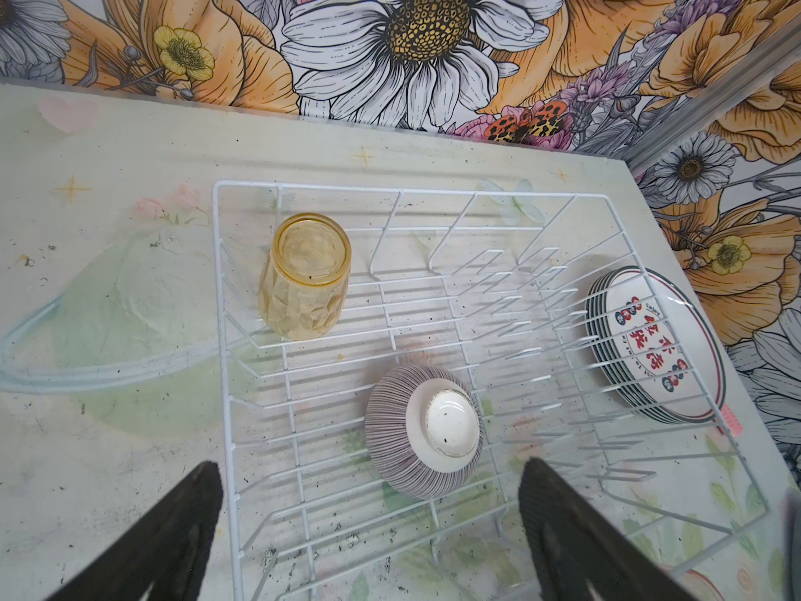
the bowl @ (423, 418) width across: 3.9 inches
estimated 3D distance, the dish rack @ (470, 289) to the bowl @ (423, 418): 8.2 inches
